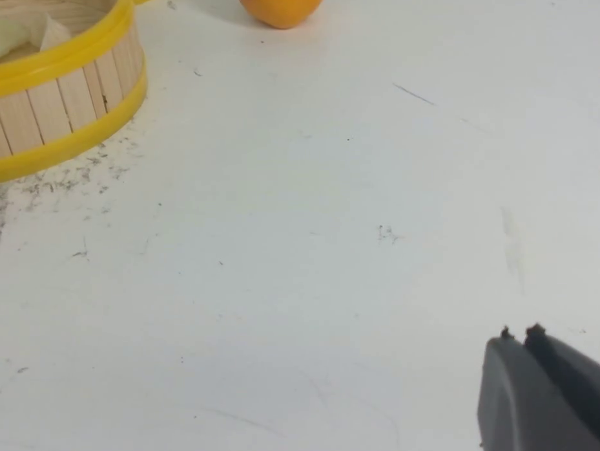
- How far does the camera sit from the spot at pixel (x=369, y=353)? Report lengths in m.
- The spot at pixel (x=369, y=353) sits about 0.258 metres away.
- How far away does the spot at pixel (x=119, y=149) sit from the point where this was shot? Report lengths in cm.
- Its depth is about 37.5 centimetres.
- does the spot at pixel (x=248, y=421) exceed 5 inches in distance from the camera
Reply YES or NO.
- YES.
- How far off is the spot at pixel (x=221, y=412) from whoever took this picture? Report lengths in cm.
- It's about 23.7 centimetres away.
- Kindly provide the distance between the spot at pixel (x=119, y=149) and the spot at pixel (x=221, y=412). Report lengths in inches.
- About 8.0 inches.
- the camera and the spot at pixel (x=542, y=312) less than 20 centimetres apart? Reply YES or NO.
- NO.
